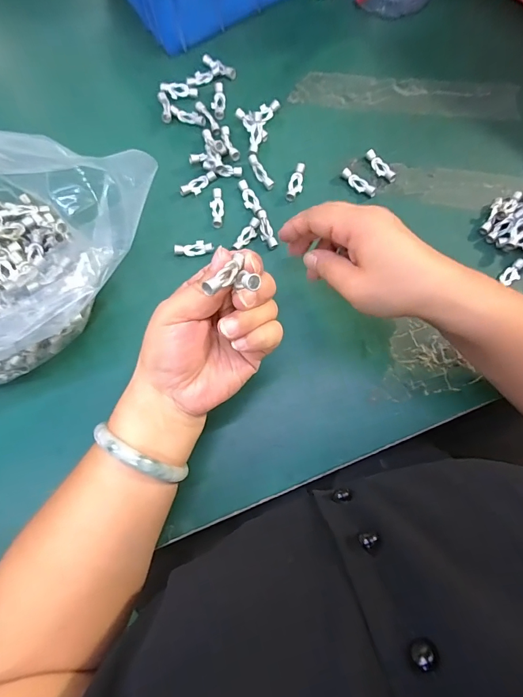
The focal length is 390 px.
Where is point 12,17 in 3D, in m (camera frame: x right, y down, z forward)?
(-0.278, -0.370, 0.443)

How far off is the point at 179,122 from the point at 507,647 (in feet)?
1.495

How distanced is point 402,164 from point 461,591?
36.1 centimetres

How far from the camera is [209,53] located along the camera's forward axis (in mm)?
413

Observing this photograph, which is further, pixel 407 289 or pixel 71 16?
pixel 71 16

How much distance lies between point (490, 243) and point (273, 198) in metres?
0.206

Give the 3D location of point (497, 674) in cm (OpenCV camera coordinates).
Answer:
(8.2, 11.4, 13.2)

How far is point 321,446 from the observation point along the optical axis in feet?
1.026

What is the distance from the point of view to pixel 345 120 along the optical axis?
0.390 m

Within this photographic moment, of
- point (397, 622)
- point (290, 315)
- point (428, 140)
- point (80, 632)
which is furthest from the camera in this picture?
point (428, 140)

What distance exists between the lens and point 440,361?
1.091 ft

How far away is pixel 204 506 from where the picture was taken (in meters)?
0.306

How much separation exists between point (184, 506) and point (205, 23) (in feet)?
1.534

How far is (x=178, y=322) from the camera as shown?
0.742 feet

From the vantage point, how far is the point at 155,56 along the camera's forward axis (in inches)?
16.42

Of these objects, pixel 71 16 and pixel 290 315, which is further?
pixel 71 16

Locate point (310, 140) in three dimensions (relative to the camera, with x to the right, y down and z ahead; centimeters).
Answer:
(4.9, -20.7, 38.8)

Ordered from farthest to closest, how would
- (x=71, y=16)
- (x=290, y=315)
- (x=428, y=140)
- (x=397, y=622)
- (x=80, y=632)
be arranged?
(x=71, y=16), (x=428, y=140), (x=290, y=315), (x=80, y=632), (x=397, y=622)

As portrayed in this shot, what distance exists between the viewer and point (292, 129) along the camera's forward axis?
1.286 feet

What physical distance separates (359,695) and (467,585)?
2.37 inches

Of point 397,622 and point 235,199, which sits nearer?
point 397,622

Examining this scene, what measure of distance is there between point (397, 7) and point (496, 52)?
0.115 metres

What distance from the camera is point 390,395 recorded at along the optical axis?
32.3cm
